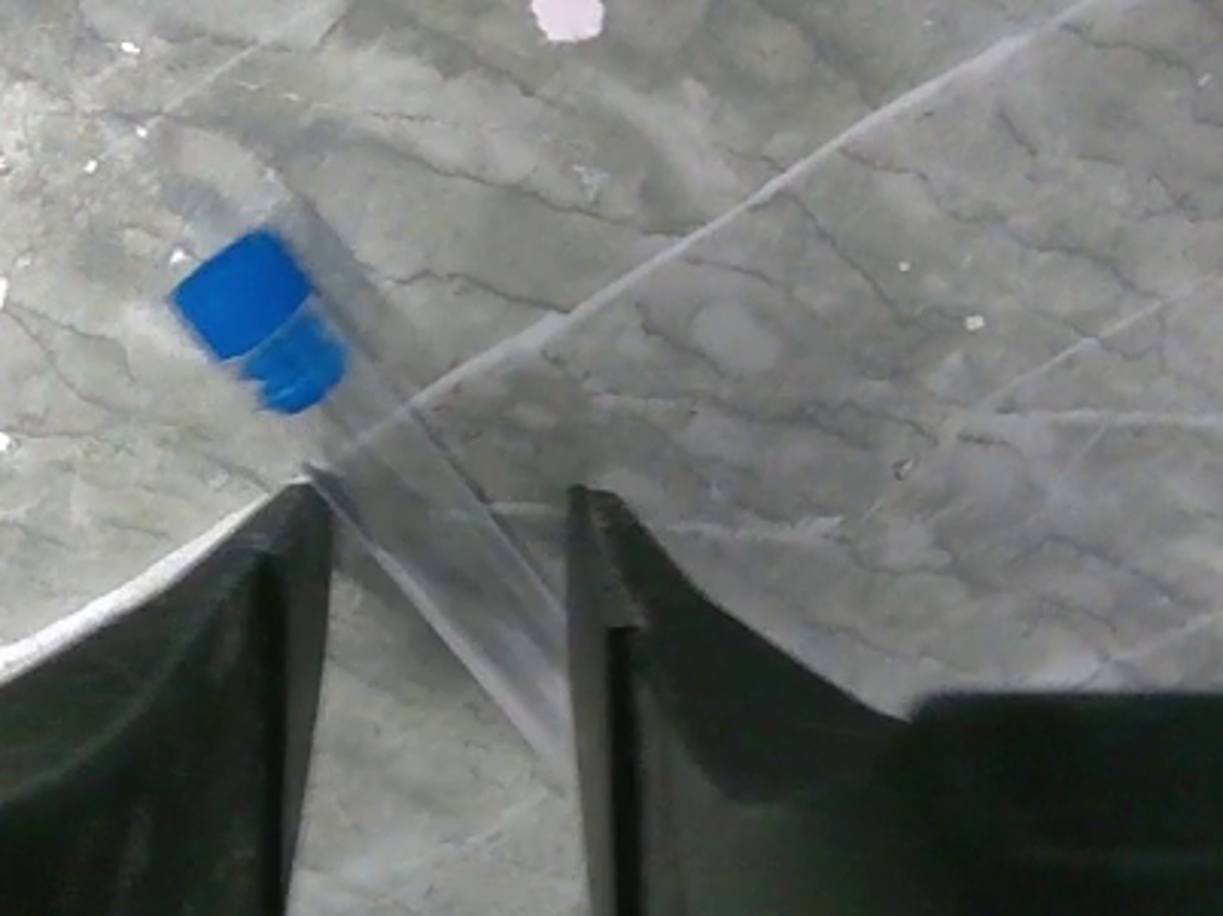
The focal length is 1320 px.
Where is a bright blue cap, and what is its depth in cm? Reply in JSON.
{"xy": [244, 296], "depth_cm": 13.8}
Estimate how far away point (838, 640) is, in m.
0.157
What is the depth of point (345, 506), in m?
0.152
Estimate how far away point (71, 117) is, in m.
0.135
